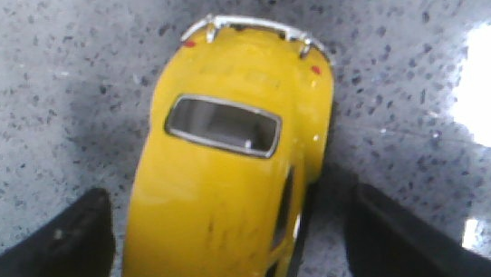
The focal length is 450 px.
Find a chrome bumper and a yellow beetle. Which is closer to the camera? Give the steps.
Chrome bumper: at (211, 22), depth ~ 12.4 cm
Yellow beetle: at (231, 158), depth ~ 9.7 cm
Depths: 9.7 < 12.4
Closer: yellow beetle
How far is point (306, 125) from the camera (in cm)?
10.6
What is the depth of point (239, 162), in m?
0.096
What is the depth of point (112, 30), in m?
0.140
